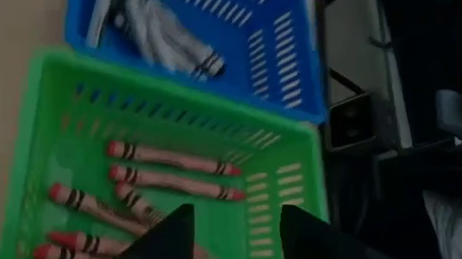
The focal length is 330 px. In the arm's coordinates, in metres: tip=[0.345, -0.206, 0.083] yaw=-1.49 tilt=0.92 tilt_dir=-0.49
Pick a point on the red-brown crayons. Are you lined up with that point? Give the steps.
Red-brown crayons: pixel (175, 182)
Spot straight below the gripper: (138, 249)
Gap right in the picture: about 0.015 m
Gap up in the picture: about 0.038 m
Picture right, in the arm's axes = (cos(yaw), sin(yaw)) = (cos(-1.49), sin(-1.49)) = (0.081, -0.997)
Picture up, in the arm's axes = (-sin(yaw), cos(yaw)) = (0.997, 0.081)
Move = gap right * picture right + gap up * picture up = 0.015 * (0.081, -0.997) + 0.038 * (0.997, 0.081) = (0.039, -0.012) m
New position = tip + move = (0.345, -0.206) + (0.039, -0.012) = (0.384, -0.218) m
Length of the move = sqrt(0.039^2 + (-0.012)^2) = 0.041 m
Lined up (within 0.02 m)? 0.041 >= 0.02, so no
